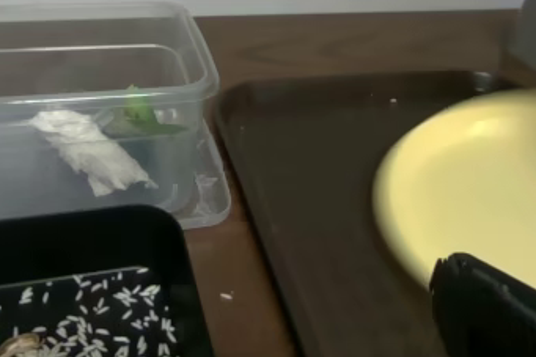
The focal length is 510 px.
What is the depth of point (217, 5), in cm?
61.7
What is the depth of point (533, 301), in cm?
7.3
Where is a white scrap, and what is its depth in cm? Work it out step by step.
Position in the image: (93, 154)
Edges: (74, 171), (109, 139)
Span in pixels = √((109 - 74)² + (171 - 139)²) = 47 px
Physical span ≈ 2.8 cm
Depth = focal length × physical span / span in pixels = 510 × 2.8 / 47 = 30.4 cm
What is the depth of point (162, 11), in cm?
36.8
